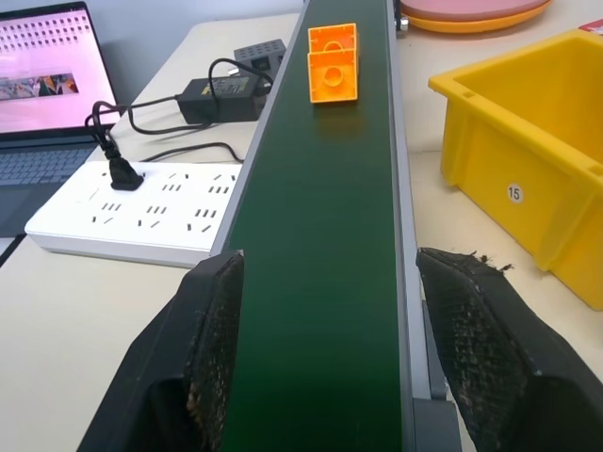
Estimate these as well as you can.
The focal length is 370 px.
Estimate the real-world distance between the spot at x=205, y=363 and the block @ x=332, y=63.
roughly 222 mm

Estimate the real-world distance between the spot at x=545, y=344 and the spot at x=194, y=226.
roughly 237 mm

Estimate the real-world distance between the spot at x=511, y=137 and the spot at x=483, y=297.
roughly 165 mm

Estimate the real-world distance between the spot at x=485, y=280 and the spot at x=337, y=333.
roughly 78 mm

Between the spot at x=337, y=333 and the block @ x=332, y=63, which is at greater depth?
That would be the block @ x=332, y=63.

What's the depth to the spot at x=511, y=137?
Close to 200 mm.

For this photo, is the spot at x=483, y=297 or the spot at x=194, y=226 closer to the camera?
The spot at x=483, y=297, by the look of it.

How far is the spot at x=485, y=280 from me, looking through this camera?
Close to 74 mm.

